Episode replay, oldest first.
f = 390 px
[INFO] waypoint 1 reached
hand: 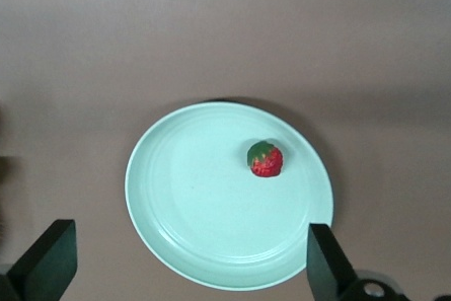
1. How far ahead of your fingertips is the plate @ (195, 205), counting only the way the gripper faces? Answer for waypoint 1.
approximately 0.234 m
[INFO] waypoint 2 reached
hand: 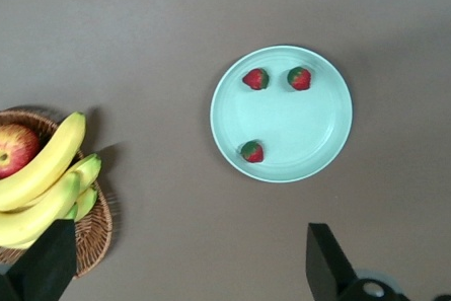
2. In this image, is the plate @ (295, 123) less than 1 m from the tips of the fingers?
yes
